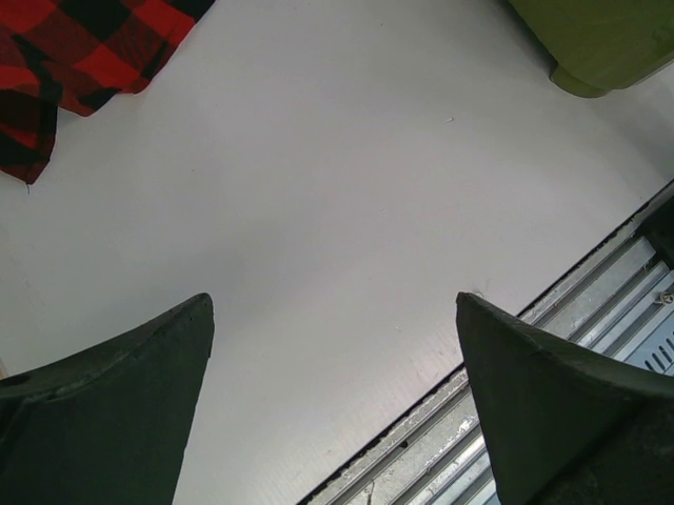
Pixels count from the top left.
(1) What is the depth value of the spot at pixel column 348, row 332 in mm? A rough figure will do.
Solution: 320 millimetres
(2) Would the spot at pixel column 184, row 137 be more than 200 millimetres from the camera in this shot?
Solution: yes
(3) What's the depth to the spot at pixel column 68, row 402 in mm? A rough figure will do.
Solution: 71 millimetres
